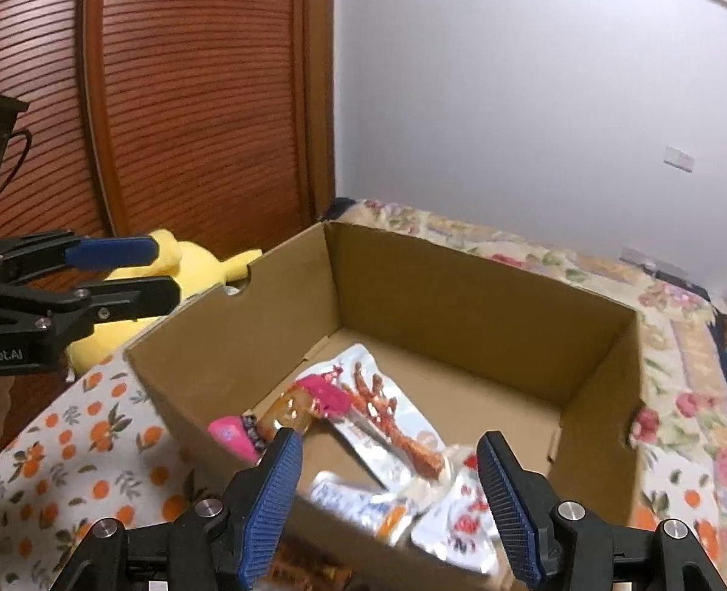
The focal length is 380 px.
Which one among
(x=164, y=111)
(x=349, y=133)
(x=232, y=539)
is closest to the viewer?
(x=232, y=539)

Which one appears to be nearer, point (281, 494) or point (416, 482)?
point (281, 494)

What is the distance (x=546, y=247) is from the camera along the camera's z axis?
47.99 inches

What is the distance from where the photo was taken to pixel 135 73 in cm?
62.6

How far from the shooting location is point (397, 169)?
2.17m

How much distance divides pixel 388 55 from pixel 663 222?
1.74 meters

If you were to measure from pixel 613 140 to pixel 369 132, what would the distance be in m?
1.38

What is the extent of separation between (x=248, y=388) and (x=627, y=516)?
0.30 metres

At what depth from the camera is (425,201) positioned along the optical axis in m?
2.18

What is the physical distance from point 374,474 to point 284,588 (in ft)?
0.37

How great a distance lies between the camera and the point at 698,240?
1.37m

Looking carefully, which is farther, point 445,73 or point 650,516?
point 445,73

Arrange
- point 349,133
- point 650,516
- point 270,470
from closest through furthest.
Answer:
point 270,470 → point 650,516 → point 349,133

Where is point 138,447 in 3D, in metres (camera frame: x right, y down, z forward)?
(-0.216, 0.135, 0.285)

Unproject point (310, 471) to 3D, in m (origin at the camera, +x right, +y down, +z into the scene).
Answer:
(-0.043, 0.137, 0.270)

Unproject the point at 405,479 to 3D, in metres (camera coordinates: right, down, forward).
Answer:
(0.030, 0.137, 0.255)

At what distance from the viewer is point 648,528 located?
192 mm

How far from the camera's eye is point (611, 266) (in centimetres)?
111.1

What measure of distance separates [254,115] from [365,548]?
3.719 ft

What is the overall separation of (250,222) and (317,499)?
1.01 m

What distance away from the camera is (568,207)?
5.713 ft

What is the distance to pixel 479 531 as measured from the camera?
8.04 inches

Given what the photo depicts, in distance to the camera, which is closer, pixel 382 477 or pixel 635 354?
pixel 635 354
